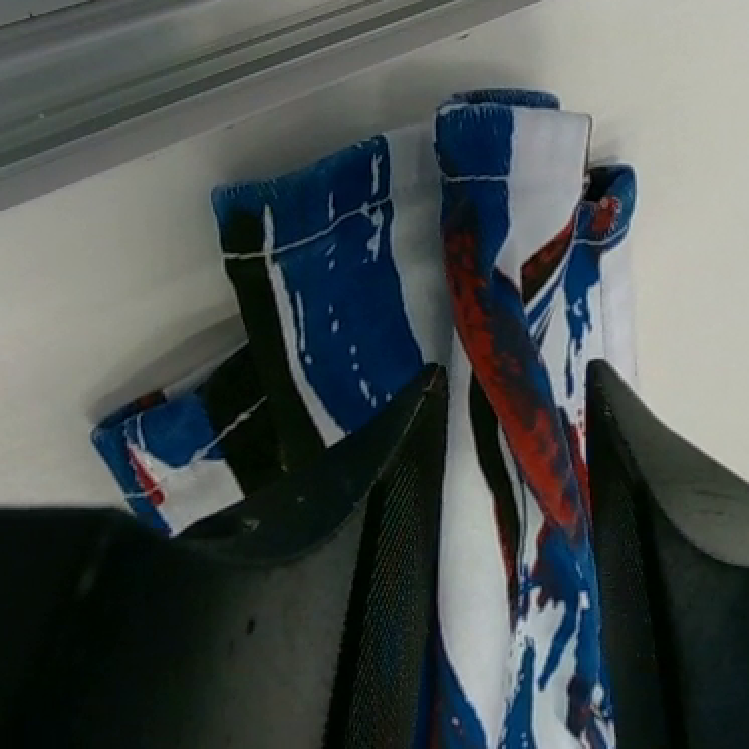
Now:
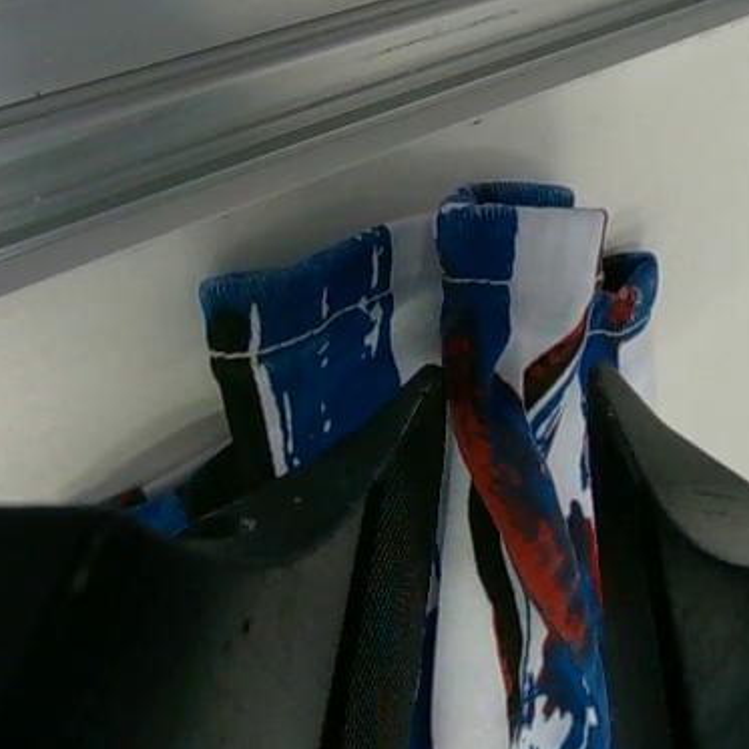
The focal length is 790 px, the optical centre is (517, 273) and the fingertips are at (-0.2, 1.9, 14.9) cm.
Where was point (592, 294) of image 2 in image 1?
[580, 196]
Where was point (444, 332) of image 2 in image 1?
[445, 231]
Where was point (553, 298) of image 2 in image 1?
[547, 192]
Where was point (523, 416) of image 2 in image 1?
[520, 308]
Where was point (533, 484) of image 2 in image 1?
[530, 374]
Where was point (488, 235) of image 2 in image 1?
[487, 133]
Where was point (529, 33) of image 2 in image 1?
out of view
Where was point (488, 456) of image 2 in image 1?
[490, 347]
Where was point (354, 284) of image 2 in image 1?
[357, 189]
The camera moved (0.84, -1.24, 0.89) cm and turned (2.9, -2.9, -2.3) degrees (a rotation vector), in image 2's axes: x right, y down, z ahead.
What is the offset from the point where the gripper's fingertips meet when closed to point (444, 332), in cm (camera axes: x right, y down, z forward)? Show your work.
Match in image 1: (445, 231)
Lens distortion: small
With the camera's turn undone = (445, 231) rotated by (-2.9, 2.9, 2.3) degrees = (486, 269)
Disparity in y = 269 - 332 = -63 px
Pixels from centre = 269 - 273 = -4 px
Depth = (focal length * move down - pixels from centre * move ahead) / disparity = (790 * (-1.24) - (-4) * 0.89) / (-63) = (-979.6 - (-3.56)) / (-63) = -976.04 / (-63) = 15.5 cm
Right of the camera = (x - centre x) * depth / focal length = (444 - 517) * 15.5 / 790 = -1.4 cm
Down from the camera = (y - centre y) * depth / focal length = (332 - 273) * 15.5 / 790 = 1.2 cm
From the fingertips = (right, down, depth) - fingertips = (-1.4, 1.2, 15.5) - (-0.2, 1.9, 14.9) = (-1.2, -0.7, 0.6) cm
Between the fingers? maybe
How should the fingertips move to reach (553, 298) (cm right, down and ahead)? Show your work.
Match in image 1: (547, 192)
Lens distortion: small
With the camera's turn undone = (547, 192) rotated by (-2.9, 2.9, 2.3) degrees = (589, 234)
Disparity in y = 234 - 298 = -64 px
Pixels from centre = 234 - 273 = -39 px
Depth = (focal length * move down - pixels from centre * move ahead) / disparity = (790 * (-1.24) - (-39) * 0.89) / (-64) = (-979.6 - (-34.71)) / (-64) = -944.89 / (-64) = 14.8 cm
Right of the camera = (x - centre x) * depth / focal length = (553 - 517) * 14.8 / 790 = 0.7 cm
Down from the camera = (y - centre y) * depth / focal length = (298 - 273) * 14.8 / 790 = 0.5 cm
From the fingertips = (right, down, depth) - fingertips = (0.7, 0.5, 14.8) - (-0.2, 1.9, 14.9) = (0.9, -1.4, -0.1) cm
Between the fingers? maybe
